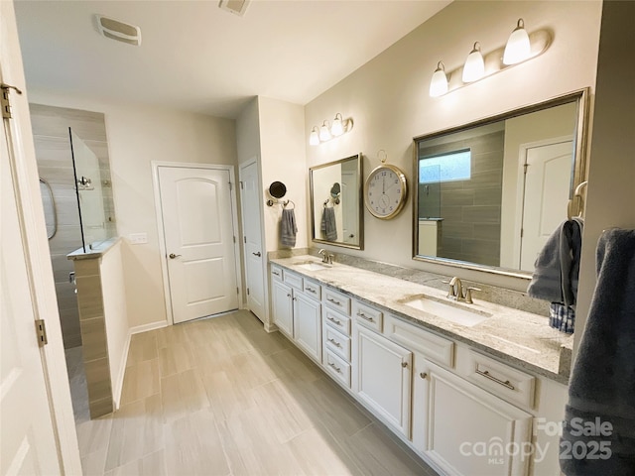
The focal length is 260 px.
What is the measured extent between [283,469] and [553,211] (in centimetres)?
194

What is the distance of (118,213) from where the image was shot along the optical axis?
2.96 metres

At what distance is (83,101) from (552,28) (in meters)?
3.84

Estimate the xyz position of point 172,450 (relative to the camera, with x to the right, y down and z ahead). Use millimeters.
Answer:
(-874, 1279, 1588)

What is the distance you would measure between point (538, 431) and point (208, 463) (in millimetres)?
1624

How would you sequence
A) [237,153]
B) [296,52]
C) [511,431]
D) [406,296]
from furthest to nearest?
[237,153]
[296,52]
[406,296]
[511,431]

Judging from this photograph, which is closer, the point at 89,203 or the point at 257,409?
the point at 257,409

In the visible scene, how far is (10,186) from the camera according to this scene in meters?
0.84

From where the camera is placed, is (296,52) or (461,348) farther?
(296,52)

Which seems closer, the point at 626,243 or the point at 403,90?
the point at 626,243

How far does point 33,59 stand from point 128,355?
2.64 m

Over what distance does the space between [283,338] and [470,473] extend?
203cm

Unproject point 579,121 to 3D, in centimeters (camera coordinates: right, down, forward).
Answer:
(115, -51, 116)

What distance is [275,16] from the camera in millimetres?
1661

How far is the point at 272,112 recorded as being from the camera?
2.86 metres

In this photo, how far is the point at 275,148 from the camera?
289 centimetres

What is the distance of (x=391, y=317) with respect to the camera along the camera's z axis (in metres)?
1.49

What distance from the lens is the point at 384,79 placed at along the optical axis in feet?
6.79

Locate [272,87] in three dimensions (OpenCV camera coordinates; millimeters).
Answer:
(-447, -1488, 2615)

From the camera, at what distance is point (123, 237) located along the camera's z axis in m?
3.00

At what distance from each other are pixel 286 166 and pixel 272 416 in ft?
7.65

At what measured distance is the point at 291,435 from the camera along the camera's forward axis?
1.67 metres

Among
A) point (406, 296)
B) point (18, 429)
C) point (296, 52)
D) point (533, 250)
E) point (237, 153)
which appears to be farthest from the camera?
point (237, 153)
